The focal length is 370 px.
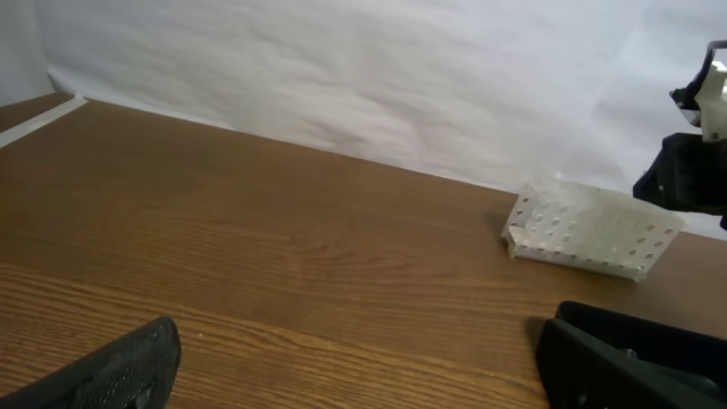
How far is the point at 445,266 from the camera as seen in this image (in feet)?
1.385

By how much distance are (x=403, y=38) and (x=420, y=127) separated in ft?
0.457

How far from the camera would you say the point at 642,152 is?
1.908 ft

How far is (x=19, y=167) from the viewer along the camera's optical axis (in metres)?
0.429

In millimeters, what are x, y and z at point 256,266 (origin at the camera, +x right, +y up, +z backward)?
(-98, -60, -363)

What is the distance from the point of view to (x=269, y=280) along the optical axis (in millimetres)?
351

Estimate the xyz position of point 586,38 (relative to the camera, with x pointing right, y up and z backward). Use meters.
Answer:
(0.327, 0.237, -0.516)

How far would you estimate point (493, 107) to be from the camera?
57.3 centimetres

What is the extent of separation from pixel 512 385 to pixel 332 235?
0.233 m

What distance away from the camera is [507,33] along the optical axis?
1.710 feet

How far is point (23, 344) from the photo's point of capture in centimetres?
25.3

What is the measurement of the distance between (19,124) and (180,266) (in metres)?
0.398

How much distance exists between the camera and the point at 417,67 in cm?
55.5

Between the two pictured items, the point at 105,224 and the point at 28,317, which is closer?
the point at 28,317

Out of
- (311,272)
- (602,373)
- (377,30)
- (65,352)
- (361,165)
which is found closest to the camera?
(602,373)

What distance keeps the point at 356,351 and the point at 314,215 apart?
0.200 meters

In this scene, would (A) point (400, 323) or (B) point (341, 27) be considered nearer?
(A) point (400, 323)
